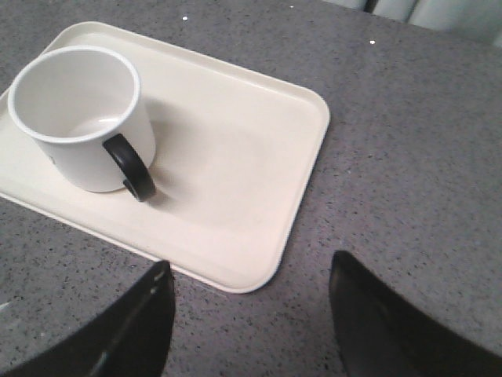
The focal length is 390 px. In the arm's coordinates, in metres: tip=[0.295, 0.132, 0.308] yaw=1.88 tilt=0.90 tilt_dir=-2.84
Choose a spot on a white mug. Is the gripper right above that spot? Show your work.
White mug: pixel (75, 100)
Spot straight below the gripper: (257, 362)
Gap right in the image ≈ -0.149 m
Gap up in the image ≈ 0.197 m
Image right, in the arm's axes = (cos(yaw), sin(yaw)) = (cos(1.88), sin(1.88)) = (-0.304, 0.953)
Image up, in the arm's axes = (-sin(yaw), cos(yaw)) = (-0.953, -0.304)
Move = gap right × image right + gap up × image up = -0.149 × (-0.304, 0.953) + 0.197 × (-0.953, -0.304) = (-0.142, -0.202) m
New position = tip + move = (0.295, 0.132) + (-0.142, -0.202) = (0.153, -0.070) m
Length of the move = √((-0.142)² + (-0.202)²) = 0.247 m
Lined up (within 0.02 m)? 0.247 ≥ 0.02, so no
